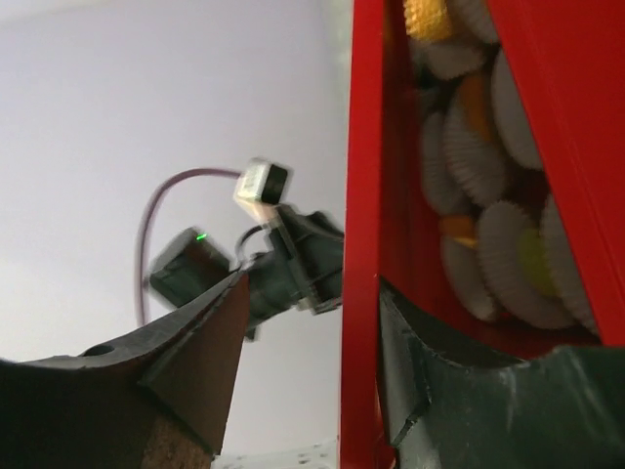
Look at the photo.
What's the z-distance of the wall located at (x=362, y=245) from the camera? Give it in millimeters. Depth: 127 mm.
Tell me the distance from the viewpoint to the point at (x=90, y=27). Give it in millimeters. About 642 mm.
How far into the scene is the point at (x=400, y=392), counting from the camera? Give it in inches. About 3.3 in.
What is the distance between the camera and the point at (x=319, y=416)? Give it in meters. Maybe 0.878 m.
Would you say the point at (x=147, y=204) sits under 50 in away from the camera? Yep.
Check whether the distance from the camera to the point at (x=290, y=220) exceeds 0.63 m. Nope.
